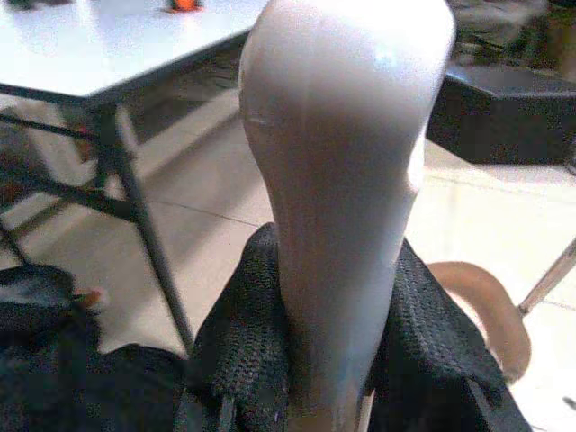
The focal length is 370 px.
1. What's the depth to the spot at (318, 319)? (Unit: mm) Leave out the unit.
61
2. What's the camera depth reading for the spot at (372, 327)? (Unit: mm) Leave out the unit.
61
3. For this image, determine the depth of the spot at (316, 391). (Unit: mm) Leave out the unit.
68
